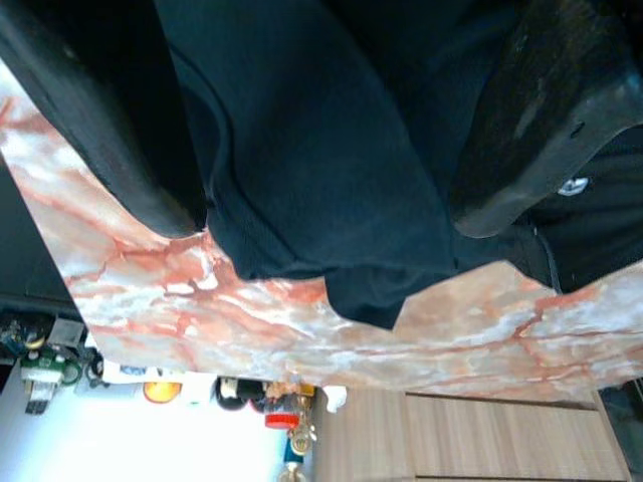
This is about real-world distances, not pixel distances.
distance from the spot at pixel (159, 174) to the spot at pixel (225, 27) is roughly 8.6 cm
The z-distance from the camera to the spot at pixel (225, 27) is 13.3 cm.
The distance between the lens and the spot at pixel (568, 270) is 20.7 cm.
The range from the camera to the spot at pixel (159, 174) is 7.1 cm.
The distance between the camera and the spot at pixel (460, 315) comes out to 44.3 cm.
